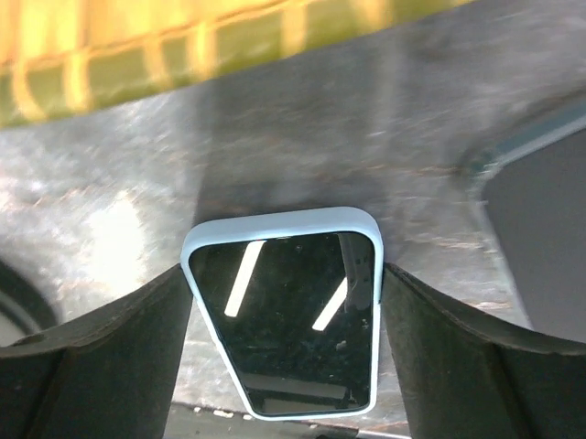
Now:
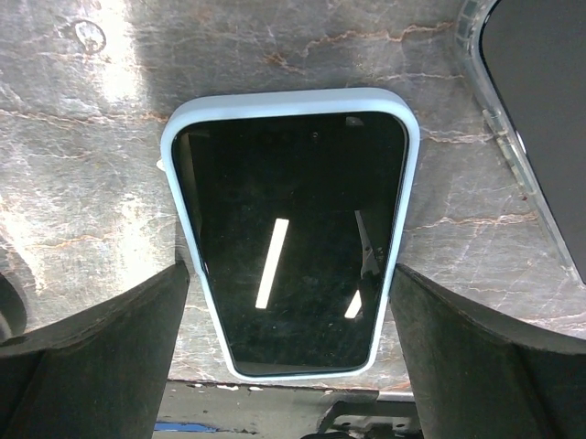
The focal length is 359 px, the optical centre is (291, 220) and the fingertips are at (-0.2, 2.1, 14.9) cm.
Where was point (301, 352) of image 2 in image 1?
[307, 395]
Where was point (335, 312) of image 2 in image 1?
[333, 366]
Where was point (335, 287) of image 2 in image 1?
[331, 348]
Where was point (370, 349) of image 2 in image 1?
[369, 393]
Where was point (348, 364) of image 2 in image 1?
[348, 405]
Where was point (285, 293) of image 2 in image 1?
[289, 353]
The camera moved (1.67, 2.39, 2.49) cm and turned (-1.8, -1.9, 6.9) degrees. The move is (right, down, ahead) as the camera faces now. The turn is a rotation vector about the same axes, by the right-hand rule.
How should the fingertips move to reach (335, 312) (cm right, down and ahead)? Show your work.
In image 1: (333, 366)
Lens distortion: small
With the camera's turn undone = (333, 366) rotated by (1.8, 1.9, -6.9) degrees = (361, 347)
Parallax in y = 347 − 312 = 35 px
Pixels from centre = 347 − 220 = 127 px
Depth = (focal length × move down − pixels from centre × move ahead) / parallax = (359 × 2.39 − 127 × 2.49) / 35 = (858.01 − 316.23) / 35 = 541.78 / 35 = 15.5 cm
Right of the camera = (x − centre x) × depth / focal length = (335 − 291) × 15.5 / 359 = 1.9 cm
Down from the camera = (y − centre y) × depth / focal length = (312 − 220) × 15.5 / 359 = 4.0 cm
Offset = (right, down, depth) − fingertips = (1.9, 4.0, 15.5) − (-0.2, 2.1, 14.9) = (2.1, 1.9, 0.6) cm
Between the fingers? maybe
